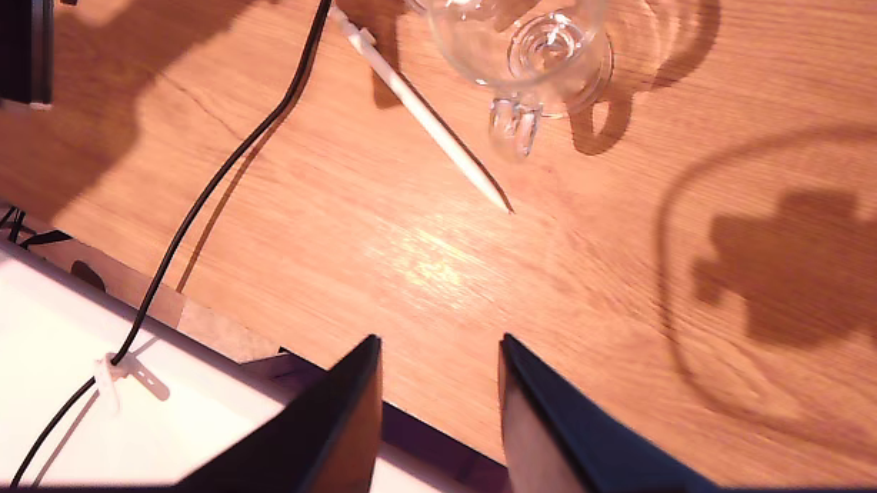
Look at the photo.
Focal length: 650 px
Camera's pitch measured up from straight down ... 17 deg
